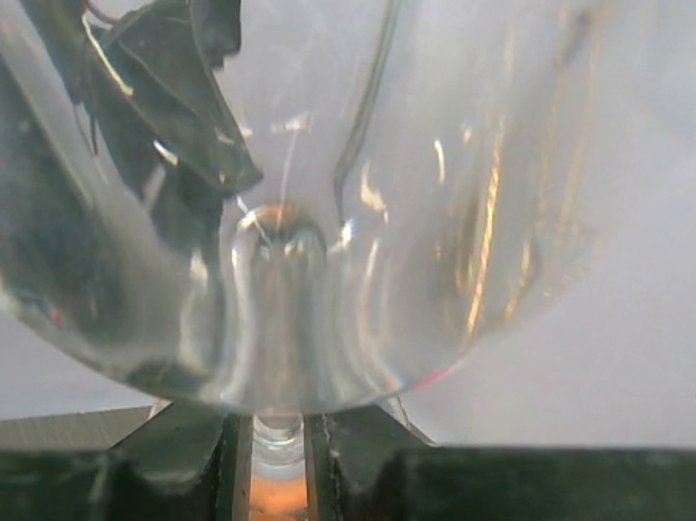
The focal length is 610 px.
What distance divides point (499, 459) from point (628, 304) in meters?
0.725

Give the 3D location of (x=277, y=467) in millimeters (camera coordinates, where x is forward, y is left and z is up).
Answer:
(106, 12, -36)

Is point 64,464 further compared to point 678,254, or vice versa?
point 678,254

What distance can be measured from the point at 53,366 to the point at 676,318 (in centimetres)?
67.5

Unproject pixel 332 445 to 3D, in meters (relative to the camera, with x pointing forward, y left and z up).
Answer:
(0.082, 0.002, -0.025)

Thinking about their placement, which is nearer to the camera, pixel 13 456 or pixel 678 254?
pixel 13 456

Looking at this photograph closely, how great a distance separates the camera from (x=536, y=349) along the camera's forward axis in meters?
0.771

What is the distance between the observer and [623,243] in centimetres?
70.2

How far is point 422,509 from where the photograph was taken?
36 millimetres

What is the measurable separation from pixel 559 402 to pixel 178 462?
740 mm

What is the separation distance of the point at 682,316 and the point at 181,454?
2.244 ft

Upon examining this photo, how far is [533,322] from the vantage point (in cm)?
77.1

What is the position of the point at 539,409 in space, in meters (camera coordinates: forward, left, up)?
(0.763, -0.231, -0.182)

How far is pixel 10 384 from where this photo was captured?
2.111 feet

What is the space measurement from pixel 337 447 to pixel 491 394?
771mm

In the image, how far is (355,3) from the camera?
0.748 ft

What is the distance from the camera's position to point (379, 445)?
0.082 metres

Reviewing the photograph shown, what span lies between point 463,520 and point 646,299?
72.0 centimetres

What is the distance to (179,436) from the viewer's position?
0.083 meters

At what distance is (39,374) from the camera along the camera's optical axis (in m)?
0.659
